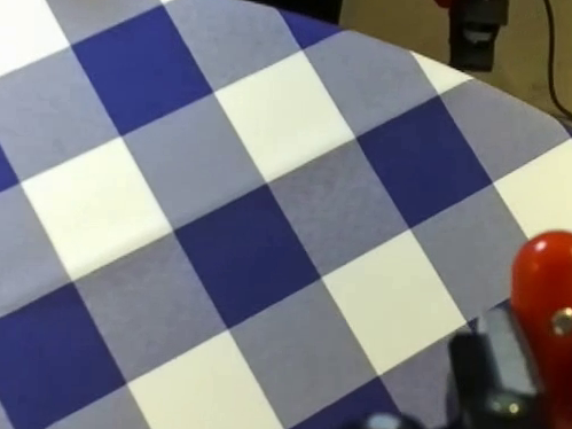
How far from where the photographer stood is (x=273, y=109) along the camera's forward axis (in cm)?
34.8

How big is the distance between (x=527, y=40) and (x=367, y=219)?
100.7 cm

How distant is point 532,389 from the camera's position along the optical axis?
12.9cm

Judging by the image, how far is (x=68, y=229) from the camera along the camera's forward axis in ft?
1.08

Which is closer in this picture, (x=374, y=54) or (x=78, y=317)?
(x=78, y=317)

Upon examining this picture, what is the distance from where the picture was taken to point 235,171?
33.9 centimetres

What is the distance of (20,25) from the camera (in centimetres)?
35.6

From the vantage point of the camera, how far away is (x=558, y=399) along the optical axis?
0.499ft

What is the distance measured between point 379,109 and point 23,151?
0.14 metres

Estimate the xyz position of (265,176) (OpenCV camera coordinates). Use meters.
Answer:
(-0.007, -0.015, 0.339)

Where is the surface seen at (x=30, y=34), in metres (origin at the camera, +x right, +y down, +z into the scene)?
(-0.099, -0.070, 0.355)

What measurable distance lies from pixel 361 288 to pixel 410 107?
81 millimetres

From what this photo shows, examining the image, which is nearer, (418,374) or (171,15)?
(418,374)

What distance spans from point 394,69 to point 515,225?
83 millimetres

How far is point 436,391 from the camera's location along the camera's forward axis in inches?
12.33

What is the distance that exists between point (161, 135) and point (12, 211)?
62 millimetres

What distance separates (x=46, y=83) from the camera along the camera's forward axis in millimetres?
348

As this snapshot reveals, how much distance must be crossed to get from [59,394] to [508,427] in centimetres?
22.6

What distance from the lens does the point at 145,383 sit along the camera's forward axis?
0.31 meters

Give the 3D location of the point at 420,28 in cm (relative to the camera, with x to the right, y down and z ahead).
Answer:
(19.4, -26.6, 120.9)

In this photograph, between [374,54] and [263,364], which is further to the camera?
[374,54]
